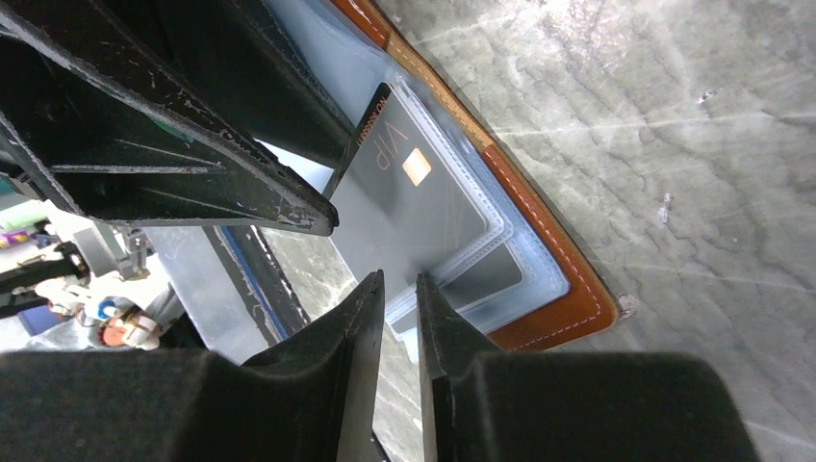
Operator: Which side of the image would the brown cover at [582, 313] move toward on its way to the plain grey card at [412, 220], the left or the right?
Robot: left
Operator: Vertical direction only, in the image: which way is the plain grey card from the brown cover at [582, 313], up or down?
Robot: up
